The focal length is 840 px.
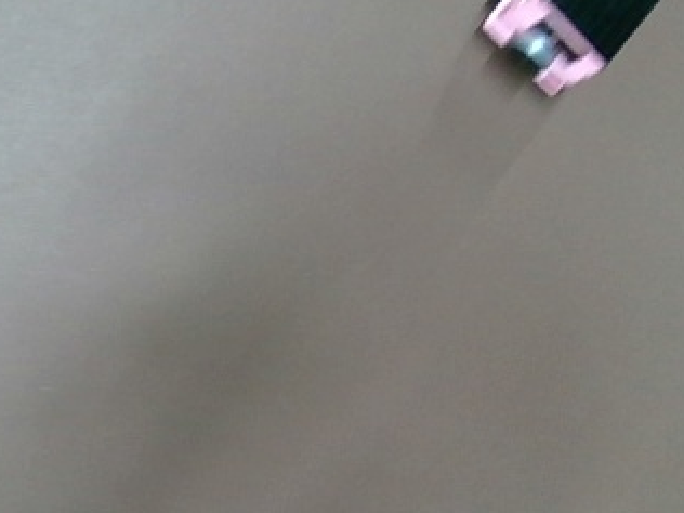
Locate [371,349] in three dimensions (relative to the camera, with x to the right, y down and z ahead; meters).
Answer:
(0.013, 0.044, 0.401)

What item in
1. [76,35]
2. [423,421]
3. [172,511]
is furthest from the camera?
[423,421]

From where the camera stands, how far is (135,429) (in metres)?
0.372

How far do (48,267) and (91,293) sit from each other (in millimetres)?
22

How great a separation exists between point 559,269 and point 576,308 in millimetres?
22

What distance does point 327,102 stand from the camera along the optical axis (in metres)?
0.383

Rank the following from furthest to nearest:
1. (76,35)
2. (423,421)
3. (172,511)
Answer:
(423,421)
(172,511)
(76,35)

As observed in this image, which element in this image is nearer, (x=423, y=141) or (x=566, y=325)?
(x=423, y=141)

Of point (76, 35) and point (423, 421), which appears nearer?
point (76, 35)

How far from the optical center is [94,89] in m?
0.352

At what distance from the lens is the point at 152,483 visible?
1.234 feet

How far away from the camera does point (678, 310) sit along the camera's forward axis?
1.458ft

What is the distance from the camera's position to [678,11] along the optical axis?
1.400 ft

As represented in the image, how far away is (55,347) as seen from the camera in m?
0.358

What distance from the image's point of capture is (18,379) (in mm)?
354

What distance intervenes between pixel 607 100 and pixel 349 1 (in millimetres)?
133

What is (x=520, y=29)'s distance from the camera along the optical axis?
1.291ft

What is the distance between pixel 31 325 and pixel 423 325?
0.597 feet

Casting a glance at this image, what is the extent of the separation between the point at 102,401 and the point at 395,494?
0.150m

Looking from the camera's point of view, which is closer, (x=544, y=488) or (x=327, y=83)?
(x=327, y=83)

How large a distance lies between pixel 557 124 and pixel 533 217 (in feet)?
0.145

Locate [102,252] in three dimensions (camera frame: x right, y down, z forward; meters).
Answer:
(-0.105, -0.002, 0.360)

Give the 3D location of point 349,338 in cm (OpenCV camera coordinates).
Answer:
(0.3, 3.9, 39.7)
